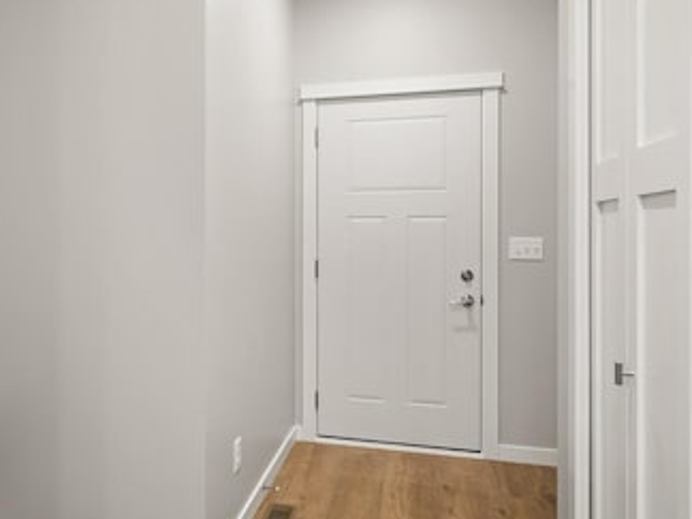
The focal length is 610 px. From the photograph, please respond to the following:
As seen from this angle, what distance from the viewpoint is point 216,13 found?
2130 millimetres

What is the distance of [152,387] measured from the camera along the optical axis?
81.7 inches

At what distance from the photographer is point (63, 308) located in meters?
2.09

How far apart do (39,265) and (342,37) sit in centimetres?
233

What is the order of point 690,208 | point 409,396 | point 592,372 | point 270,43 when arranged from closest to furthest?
1. point 690,208
2. point 592,372
3. point 270,43
4. point 409,396

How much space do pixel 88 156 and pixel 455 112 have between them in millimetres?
2221

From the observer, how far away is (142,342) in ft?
6.80

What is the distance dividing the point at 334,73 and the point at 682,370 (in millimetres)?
2790

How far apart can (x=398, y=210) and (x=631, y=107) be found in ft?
7.19

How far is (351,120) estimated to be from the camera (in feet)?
12.0

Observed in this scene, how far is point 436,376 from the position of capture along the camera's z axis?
145 inches

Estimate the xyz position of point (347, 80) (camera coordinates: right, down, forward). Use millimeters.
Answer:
(-17, -1063, 3643)

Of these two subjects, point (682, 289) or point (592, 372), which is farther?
point (592, 372)

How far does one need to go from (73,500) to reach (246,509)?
78 centimetres

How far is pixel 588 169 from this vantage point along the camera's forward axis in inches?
71.1

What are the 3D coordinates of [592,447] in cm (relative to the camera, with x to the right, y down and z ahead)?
(63, 50, 182)

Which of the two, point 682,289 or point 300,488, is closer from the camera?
point 682,289

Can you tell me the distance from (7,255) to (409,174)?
229 cm

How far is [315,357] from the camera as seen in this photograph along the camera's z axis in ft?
12.4

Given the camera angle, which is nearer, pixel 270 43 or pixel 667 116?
pixel 667 116

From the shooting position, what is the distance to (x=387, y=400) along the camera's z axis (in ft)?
12.2

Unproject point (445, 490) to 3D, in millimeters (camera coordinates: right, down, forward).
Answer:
(448, 1123, 3181)

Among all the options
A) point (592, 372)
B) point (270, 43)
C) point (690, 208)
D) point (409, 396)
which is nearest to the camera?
point (690, 208)
